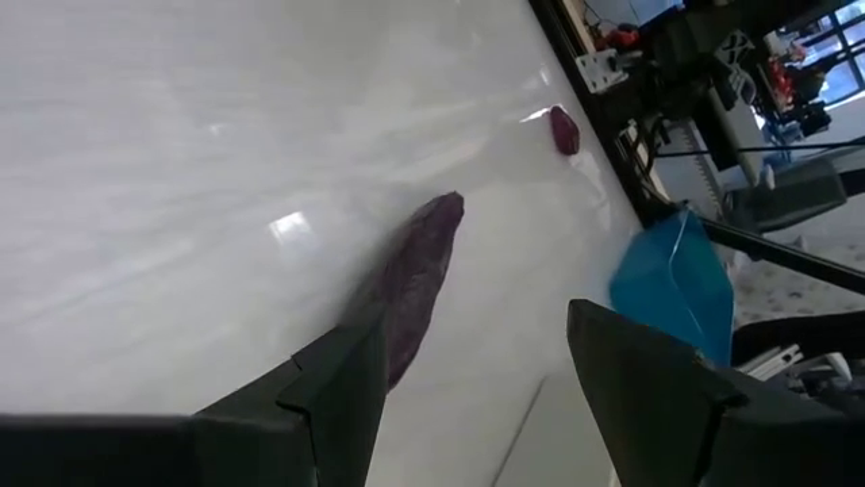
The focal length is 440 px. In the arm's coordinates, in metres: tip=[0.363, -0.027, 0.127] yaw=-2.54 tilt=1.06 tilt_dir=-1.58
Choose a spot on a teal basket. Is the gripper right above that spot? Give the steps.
Teal basket: pixel (671, 290)
Spot straight below the gripper: (252, 380)
Error right in the picture ~ 0.345 m
Error up in the picture ~ 0.112 m
Picture right, in the arm's axes = (cos(yaw), sin(yaw)) = (cos(-2.54), sin(-2.54)) = (-0.824, -0.566)
Picture up, in the arm's axes = (-sin(yaw), cos(yaw)) = (0.566, -0.824)
Move = error right * picture right + error up * picture up = 0.345 * (-0.824, -0.566) + 0.112 * (0.566, -0.824) = (-0.221, -0.288) m
Goal = tip + move = (0.363, -0.027) + (-0.221, -0.288) = (0.142, -0.315) m
Length of the move = sqrt((-0.221)**2 + (-0.288)**2) = 0.363 m
Lined up (within 0.02 m)? 0.363 >= 0.02, so no
